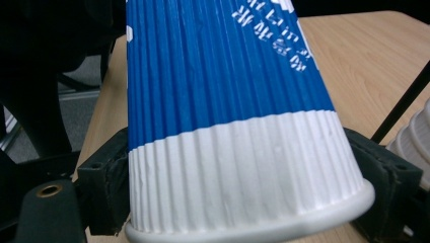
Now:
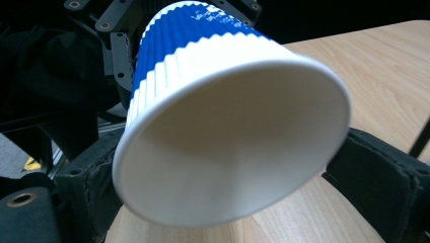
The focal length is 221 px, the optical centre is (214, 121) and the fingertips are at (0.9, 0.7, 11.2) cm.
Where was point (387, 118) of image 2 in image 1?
[356, 103]
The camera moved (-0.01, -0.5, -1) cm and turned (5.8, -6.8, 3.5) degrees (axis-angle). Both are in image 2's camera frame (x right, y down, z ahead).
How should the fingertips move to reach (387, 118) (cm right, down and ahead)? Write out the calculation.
Same point in image 1: (356, 103)
Lens distortion: small
Corrected for the turn = (356, 103) rotated by (-5.8, 6.8, -3.5) degrees = (395, 115)
Shift in x = 395 − 387 = 8 px, too small to triangulate
Estimated depth ≈ 26.1 cm
Right of the camera ≈ 20.7 cm
Down from the camera ≈ -0.3 cm
From the fingertips = (right, down, depth) − fingertips = (20.7, -0.3, 26.1) − (0.9, 0.7, 11.2) = (19.8, -1.0, 14.9) cm
Is that point where the fingertips would close? no
